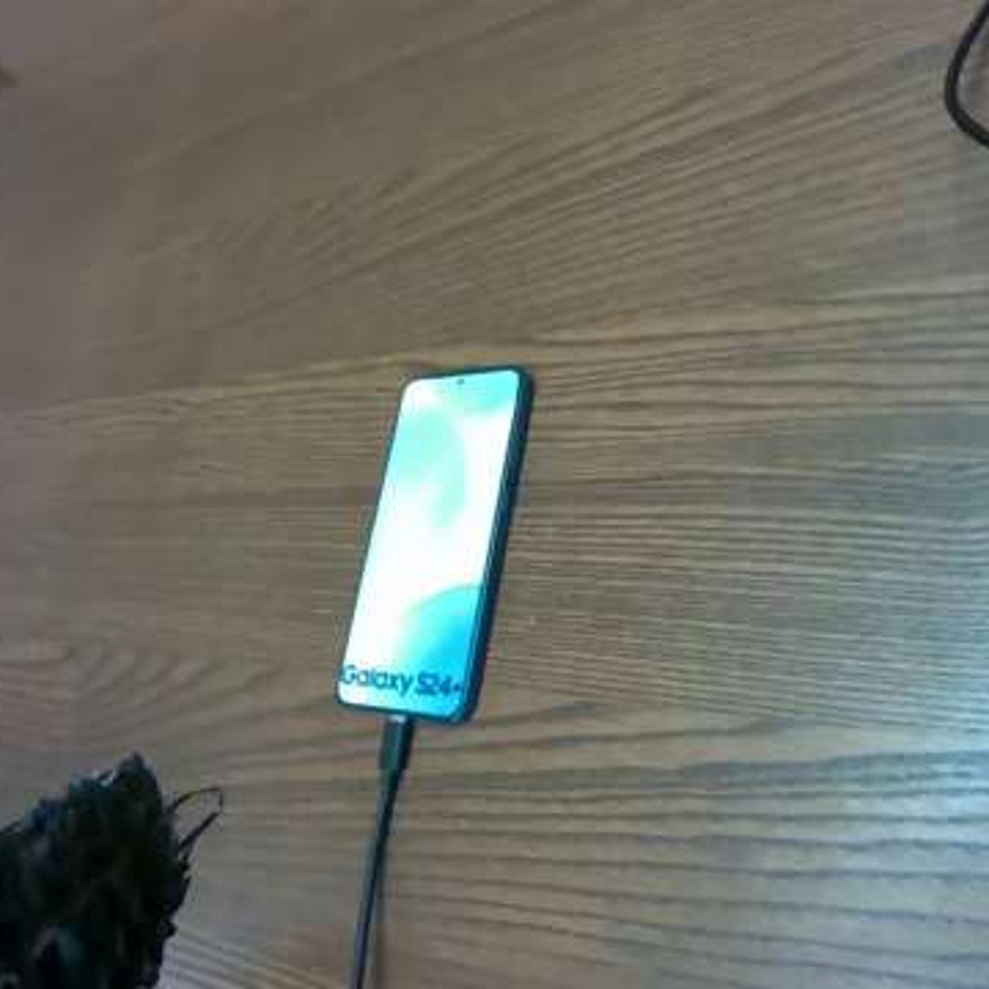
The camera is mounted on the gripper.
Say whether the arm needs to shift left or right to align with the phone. left
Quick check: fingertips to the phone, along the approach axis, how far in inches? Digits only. 10.6
